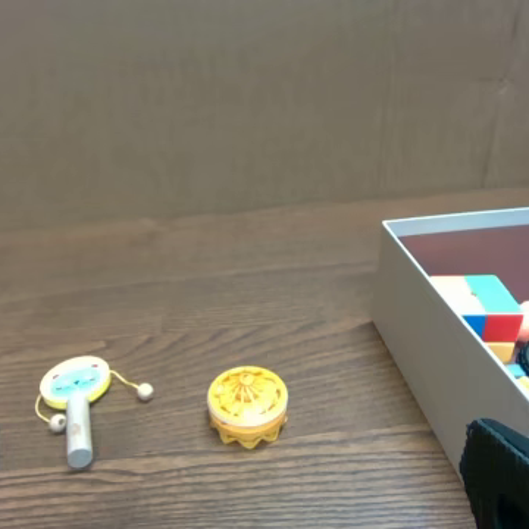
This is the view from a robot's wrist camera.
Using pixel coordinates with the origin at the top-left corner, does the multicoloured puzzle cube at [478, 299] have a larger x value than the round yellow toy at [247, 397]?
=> yes
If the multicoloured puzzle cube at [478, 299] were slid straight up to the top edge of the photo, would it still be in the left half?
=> no
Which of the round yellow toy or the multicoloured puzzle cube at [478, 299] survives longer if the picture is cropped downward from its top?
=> the round yellow toy
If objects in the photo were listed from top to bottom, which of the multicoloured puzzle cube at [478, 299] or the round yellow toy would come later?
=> the round yellow toy
